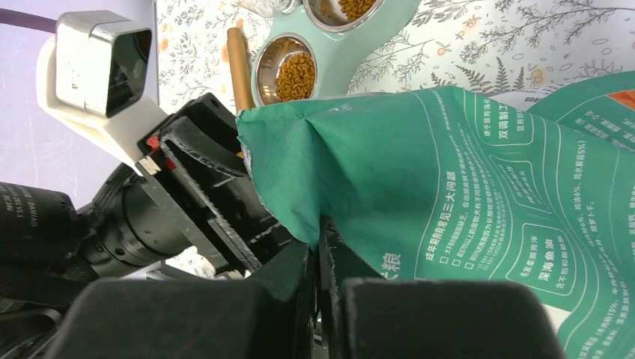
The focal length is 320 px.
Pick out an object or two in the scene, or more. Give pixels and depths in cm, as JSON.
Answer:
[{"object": "mint double bowl", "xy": [352, 51], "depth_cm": 42.5}, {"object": "pet food", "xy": [294, 75], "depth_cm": 48.7}]

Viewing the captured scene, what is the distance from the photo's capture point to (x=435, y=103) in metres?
0.176

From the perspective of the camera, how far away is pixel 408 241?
0.159 meters

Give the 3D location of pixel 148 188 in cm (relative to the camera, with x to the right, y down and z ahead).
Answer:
(-8.9, 0.2, 16.6)

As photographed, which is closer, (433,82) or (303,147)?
(303,147)

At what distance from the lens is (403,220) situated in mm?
160

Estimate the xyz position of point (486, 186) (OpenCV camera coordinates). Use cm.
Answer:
(8.6, 0.2, 16.7)

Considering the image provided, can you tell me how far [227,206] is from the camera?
18.2 cm

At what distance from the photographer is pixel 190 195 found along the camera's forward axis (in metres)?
0.174

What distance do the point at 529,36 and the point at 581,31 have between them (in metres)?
0.043

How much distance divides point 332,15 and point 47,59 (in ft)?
1.241

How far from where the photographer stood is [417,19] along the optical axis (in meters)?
0.404

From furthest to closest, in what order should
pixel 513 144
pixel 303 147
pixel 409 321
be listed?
pixel 513 144 > pixel 303 147 > pixel 409 321

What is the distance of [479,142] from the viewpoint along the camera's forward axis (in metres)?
0.178

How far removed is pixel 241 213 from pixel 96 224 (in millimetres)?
90

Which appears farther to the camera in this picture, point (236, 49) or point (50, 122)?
point (50, 122)

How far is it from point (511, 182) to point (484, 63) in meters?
0.248

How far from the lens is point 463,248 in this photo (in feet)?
0.530
